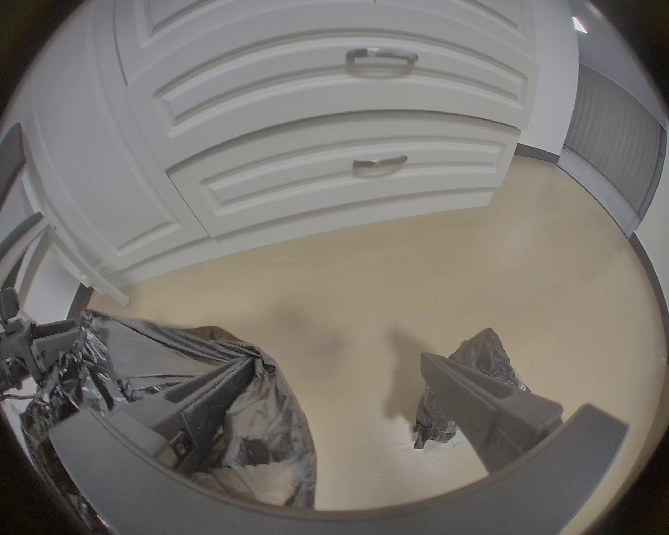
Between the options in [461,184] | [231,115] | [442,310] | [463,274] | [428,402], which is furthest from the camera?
[461,184]

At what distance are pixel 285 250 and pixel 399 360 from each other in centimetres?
33.6

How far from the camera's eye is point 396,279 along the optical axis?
34.7 centimetres

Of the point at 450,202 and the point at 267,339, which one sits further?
the point at 450,202

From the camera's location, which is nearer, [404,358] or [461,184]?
[404,358]

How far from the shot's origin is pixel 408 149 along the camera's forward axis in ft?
0.975

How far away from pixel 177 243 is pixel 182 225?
69 millimetres

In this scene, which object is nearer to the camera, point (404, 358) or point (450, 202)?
point (404, 358)

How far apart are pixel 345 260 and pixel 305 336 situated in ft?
0.591

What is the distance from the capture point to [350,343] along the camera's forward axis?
0.285 m

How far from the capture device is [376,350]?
0.891 feet

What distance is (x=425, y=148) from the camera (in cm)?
29.8

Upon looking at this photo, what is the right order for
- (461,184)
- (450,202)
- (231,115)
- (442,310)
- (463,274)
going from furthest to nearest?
(450,202)
(461,184)
(463,274)
(442,310)
(231,115)

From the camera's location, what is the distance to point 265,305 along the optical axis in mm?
345

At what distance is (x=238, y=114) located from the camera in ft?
0.655

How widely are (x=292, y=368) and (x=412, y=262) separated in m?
0.310

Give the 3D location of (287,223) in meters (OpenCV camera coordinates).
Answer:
(-0.109, -0.103, 0.407)

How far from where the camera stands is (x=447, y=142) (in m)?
0.286

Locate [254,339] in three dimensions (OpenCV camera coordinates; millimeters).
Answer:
(-147, 131, 304)

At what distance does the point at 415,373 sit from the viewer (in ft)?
0.789

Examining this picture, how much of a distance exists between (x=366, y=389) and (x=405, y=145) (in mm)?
426

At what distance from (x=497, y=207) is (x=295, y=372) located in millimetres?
736

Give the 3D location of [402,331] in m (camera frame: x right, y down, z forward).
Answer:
(0.114, 0.106, 0.285)
